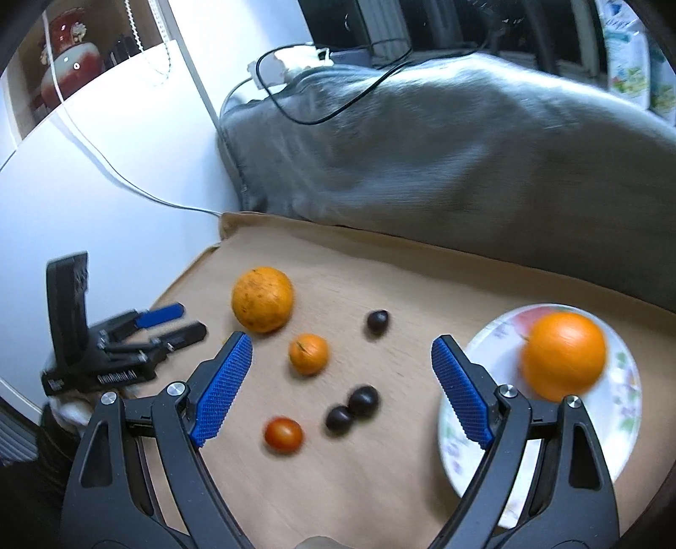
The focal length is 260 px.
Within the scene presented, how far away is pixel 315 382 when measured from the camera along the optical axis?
0.721 feet

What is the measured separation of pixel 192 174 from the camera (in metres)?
0.365

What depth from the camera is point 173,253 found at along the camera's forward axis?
1.227 feet

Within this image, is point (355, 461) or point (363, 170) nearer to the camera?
point (355, 461)

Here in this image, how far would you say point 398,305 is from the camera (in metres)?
0.250

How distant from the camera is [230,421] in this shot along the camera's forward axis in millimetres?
205

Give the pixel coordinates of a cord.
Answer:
[169,204]

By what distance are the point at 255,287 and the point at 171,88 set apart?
0.356 metres

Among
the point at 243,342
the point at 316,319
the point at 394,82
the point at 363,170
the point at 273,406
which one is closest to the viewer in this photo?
the point at 243,342

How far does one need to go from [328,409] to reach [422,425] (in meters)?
0.080

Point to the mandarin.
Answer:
[309, 354]

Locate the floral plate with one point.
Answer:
(624, 426)

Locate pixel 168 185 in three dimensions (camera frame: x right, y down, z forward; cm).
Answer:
(-27.3, -13.0, 33.5)

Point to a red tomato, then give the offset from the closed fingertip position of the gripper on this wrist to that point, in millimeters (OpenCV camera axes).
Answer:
(283, 435), offset (-45, 94, 38)

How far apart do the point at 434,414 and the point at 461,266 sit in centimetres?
14.7

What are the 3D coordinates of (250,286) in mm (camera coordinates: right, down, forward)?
(-93, 20, 259)

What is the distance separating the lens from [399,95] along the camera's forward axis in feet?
0.596

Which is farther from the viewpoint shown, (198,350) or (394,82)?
(198,350)

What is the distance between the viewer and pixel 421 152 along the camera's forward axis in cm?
20.1

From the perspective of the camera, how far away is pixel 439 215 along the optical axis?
222 millimetres

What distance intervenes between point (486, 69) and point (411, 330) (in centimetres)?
23.4
